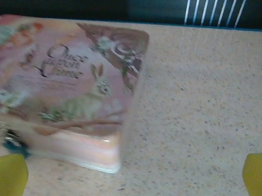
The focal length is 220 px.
**Question:** How far ahead of the fingertips, along the approach axis, is the padlock at column 10, row 141, in centimetres? Tell me briefly.
**Answer:** 11.5 cm more.

**Question:** How far ahead of the fingertips, along the approach axis, is the tin at column 58, row 81, in centimetres? Tell me briefly.
**Answer:** 15.3 cm more.

**Question:** Is the pointing axis of your fingers within 5 cm of the tin at column 58, row 81?
**Answer:** no

